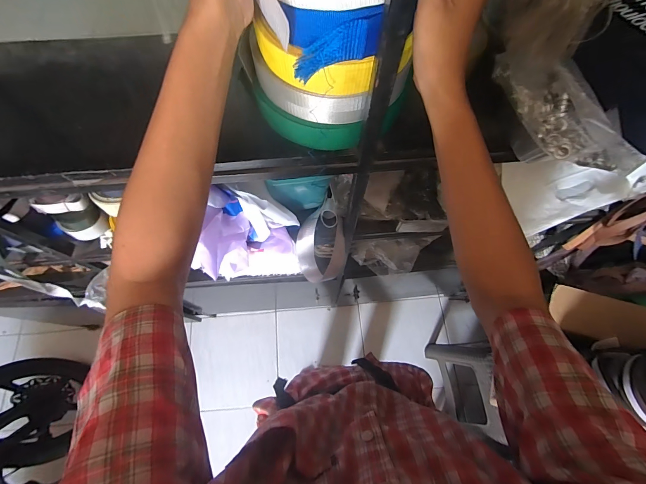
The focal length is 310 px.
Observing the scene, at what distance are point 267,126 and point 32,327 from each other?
1.757 metres

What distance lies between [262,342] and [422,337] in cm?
74.9

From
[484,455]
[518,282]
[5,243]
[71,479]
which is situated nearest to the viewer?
[71,479]

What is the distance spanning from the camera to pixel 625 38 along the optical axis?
28.1cm

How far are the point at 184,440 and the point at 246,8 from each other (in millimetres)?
332

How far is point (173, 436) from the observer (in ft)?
0.655

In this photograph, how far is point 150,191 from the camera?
0.829ft

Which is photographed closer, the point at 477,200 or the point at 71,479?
the point at 71,479

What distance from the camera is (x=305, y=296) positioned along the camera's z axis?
151.7cm

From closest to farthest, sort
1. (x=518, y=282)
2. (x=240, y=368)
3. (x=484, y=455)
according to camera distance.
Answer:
1. (x=484, y=455)
2. (x=518, y=282)
3. (x=240, y=368)

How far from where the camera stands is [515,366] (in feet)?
0.907

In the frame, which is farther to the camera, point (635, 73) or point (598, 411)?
point (635, 73)

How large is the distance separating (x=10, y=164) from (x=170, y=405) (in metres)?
0.386

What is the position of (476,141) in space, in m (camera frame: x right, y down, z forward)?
(0.144, -0.094, 0.292)

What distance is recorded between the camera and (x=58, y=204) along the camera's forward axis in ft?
1.710

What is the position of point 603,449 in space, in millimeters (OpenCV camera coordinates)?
(186, 137, 207)

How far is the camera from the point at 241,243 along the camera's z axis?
0.583m

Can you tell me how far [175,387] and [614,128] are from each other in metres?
0.431

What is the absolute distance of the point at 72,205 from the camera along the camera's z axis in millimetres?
528

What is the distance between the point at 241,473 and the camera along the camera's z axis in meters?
0.225

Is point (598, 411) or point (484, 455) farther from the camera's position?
point (484, 455)

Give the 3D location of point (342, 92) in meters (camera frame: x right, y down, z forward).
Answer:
(0.020, -0.153, 0.320)

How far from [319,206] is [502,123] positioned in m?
0.341
